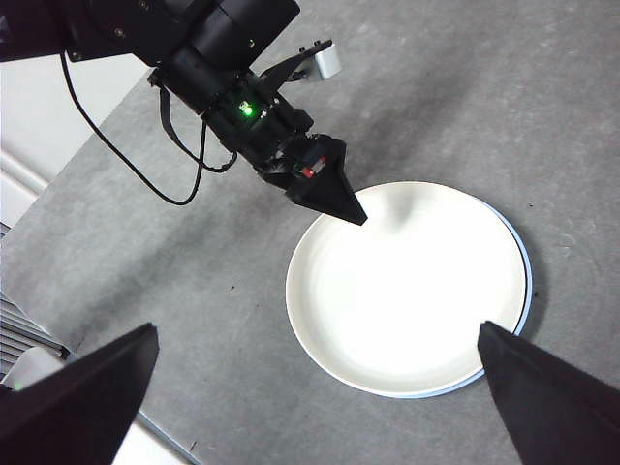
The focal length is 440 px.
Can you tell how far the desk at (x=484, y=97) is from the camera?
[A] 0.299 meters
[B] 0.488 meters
[B]
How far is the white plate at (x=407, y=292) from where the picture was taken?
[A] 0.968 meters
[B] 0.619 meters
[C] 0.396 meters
[C]
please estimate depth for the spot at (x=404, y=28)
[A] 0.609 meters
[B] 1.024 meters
[A]
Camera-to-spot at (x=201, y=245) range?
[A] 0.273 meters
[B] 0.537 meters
[B]
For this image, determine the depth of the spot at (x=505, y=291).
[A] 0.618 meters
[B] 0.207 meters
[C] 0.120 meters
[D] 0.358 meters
[D]
